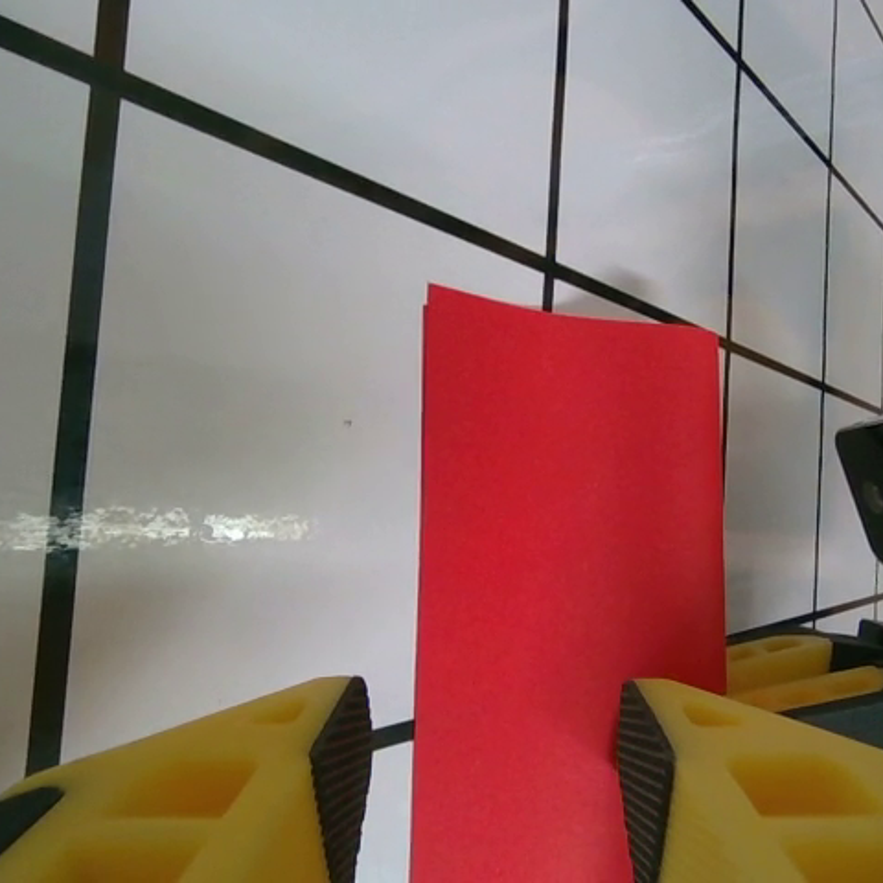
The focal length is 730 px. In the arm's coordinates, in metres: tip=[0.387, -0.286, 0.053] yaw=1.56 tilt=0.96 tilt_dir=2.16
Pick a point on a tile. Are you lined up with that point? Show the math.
Tile: at (648, 78)
Going straight down, the gripper lands at: (298, 653)
Gap right in the image ~ 0.111 m
Gap up in the image ~ 0.141 m
Image right, in the arm's axes = (cos(yaw), sin(yaw)) = (cos(1.56), sin(1.56)) = (0.011, 1.000)
Image up, in the arm's axes = (-sin(yaw), cos(yaw)) = (-1.000, 0.011)
Move = gap right * image right + gap up * image up = 0.111 * (0.011, 1.000) + 0.141 * (-1.000, 0.011) = (-0.140, 0.113) m
Goal = tip + move = (0.387, -0.286) + (-0.140, 0.113) = (0.247, -0.173) m
Length of the move = sqrt((-0.140)**2 + 0.113**2) = 0.180 m
Lined up (within 0.02 m)? 0.180 >= 0.02, so no
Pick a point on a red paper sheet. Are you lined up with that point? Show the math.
Red paper sheet: at (574, 569)
Going straight down, the gripper lands at: (298, 653)
Gap right in the image ~ 0.067 m
Gap up in the image ~ 0.008 m
Image right, in the arm's axes = (cos(yaw), sin(yaw)) = (cos(1.56), sin(1.56)) = (0.011, 1.000)
Image up, in the arm's axes = (-sin(yaw), cos(yaw)) = (-1.000, 0.011)
Move = gap right * image right + gap up * image up = 0.067 * (0.011, 1.000) + 0.008 * (-1.000, 0.011) = (-0.007, 0.067) m
Goal = tip + move = (0.387, -0.286) + (-0.007, 0.067) = (0.380, -0.219) m
Length of the move = sqrt((-0.007)**2 + 0.067**2) = 0.067 m
Lined up (within 0.02 m)? 0.067 >= 0.02, so no
